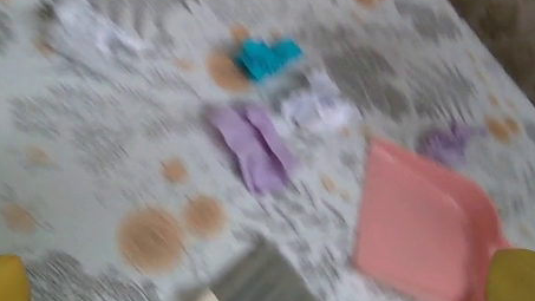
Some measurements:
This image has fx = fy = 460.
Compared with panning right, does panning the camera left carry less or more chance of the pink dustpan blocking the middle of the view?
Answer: less
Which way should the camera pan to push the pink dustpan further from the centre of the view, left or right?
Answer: left
